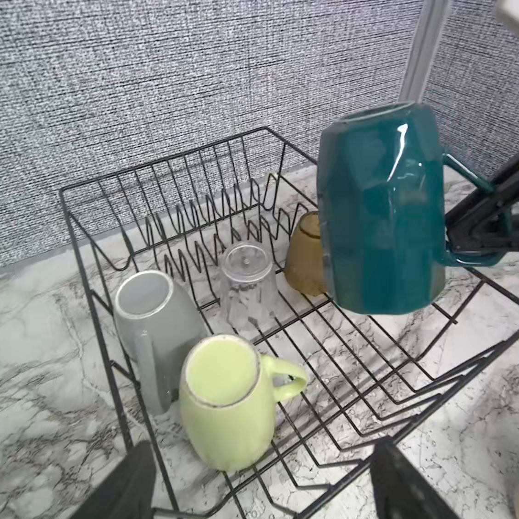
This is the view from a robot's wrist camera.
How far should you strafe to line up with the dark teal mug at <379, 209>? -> right 0.066 meters
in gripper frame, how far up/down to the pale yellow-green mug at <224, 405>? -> down 0.077 meters
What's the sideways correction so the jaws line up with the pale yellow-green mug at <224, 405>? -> left 0.021 meters
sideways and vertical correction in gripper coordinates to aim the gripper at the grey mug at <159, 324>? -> left 0.084 meters / down 0.065 meters
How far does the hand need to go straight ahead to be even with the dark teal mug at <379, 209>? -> ~0.101 meters
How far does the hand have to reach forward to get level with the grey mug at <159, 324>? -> ~0.160 meters
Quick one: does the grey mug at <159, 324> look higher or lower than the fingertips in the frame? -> higher
